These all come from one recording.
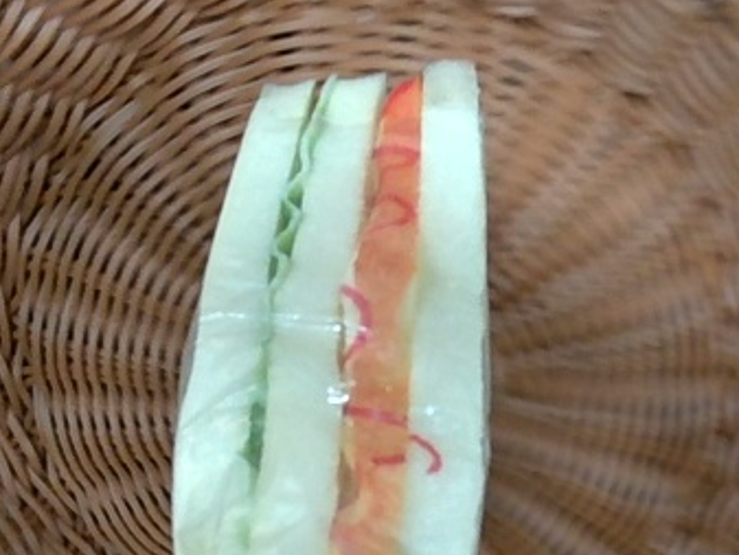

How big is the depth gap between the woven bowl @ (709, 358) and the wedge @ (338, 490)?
11.5 centimetres.

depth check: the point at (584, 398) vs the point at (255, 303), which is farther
The point at (584, 398).

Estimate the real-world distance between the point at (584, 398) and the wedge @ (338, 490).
13.9 centimetres.

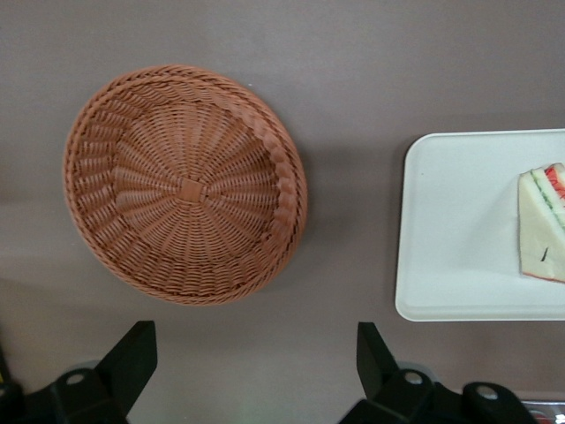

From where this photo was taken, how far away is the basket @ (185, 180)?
43.9 centimetres.

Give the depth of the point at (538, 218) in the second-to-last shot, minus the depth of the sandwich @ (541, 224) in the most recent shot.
-16.6 centimetres.

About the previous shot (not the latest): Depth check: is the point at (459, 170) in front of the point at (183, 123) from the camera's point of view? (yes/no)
Yes.

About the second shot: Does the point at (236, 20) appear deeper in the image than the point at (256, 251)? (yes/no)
No.

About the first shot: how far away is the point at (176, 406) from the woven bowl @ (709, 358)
16.1 centimetres.

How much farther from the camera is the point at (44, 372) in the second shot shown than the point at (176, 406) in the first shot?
32.0 centimetres.

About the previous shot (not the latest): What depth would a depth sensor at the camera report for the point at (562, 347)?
24.8 centimetres.

